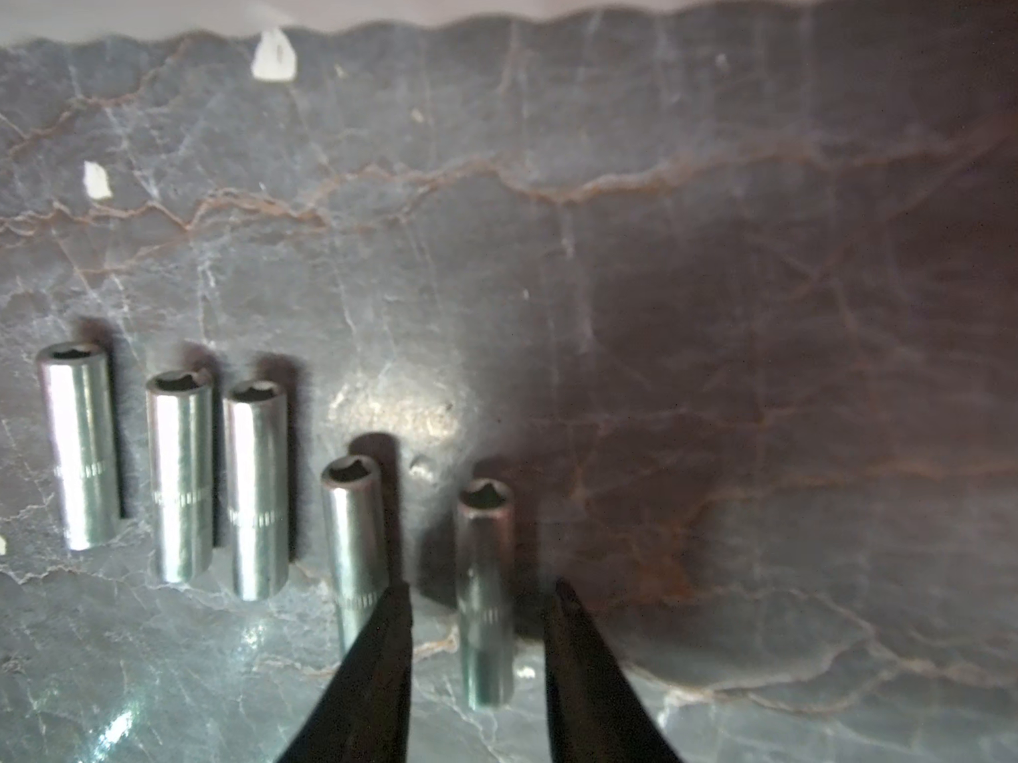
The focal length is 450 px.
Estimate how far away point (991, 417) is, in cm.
7.0
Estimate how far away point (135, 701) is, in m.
0.14
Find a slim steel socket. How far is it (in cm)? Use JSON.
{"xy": [486, 541], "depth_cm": 8.6}
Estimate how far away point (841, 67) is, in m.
0.06
